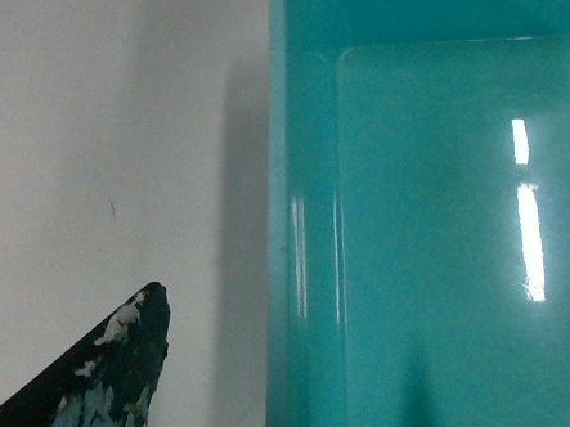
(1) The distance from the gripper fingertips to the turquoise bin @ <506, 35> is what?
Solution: 0.158 m
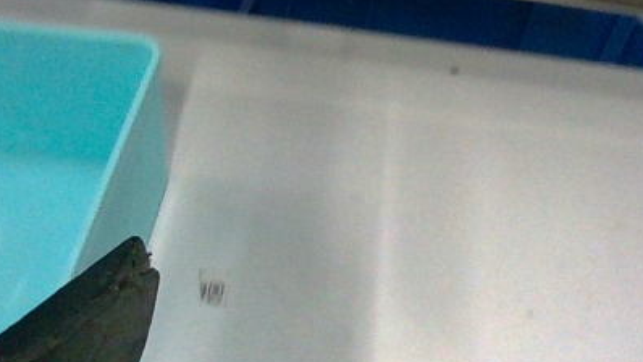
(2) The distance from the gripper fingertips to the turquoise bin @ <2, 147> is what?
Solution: 0.360 m
